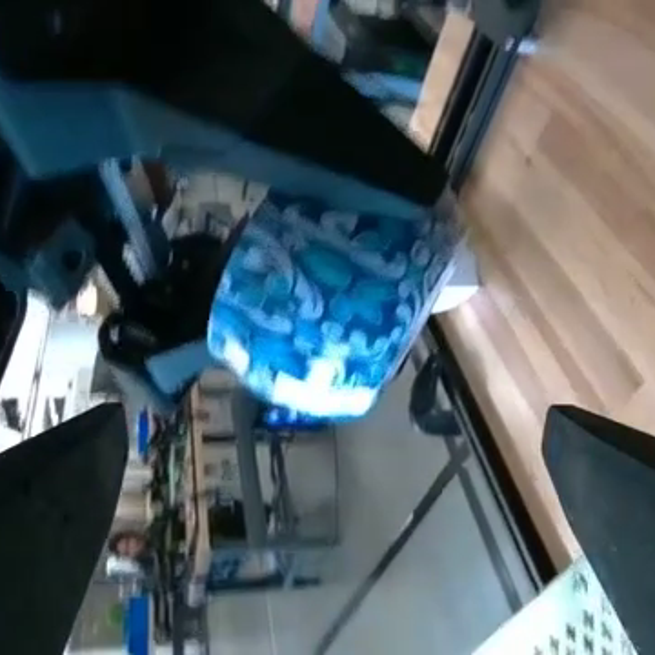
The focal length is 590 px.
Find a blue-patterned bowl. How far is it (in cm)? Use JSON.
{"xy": [335, 273], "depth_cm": 11.1}
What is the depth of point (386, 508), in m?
3.08
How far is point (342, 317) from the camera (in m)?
0.11
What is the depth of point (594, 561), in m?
0.09
